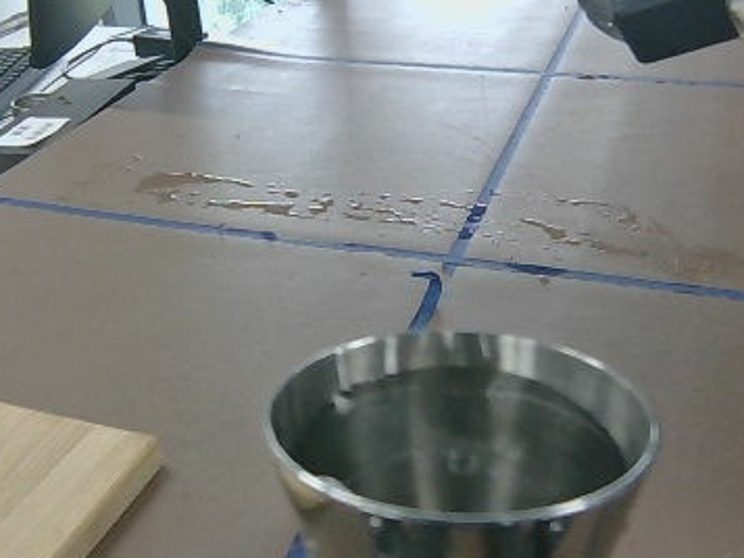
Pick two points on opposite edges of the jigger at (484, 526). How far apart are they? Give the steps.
True size ≈ 4.6 cm
Edges: (303, 526), (617, 526)
Size in pixels = 617 − 303 = 314 px
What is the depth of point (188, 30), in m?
1.19
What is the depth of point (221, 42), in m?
1.12
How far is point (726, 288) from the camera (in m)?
0.61
